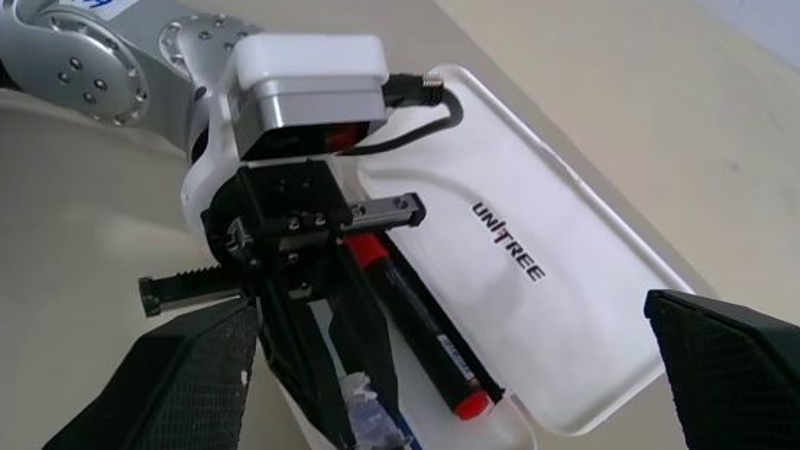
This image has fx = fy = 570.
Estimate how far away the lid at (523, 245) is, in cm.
28.2
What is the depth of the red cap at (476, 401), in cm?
25.3
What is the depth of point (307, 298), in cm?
21.8
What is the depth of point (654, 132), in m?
0.49
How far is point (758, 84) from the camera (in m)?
0.59
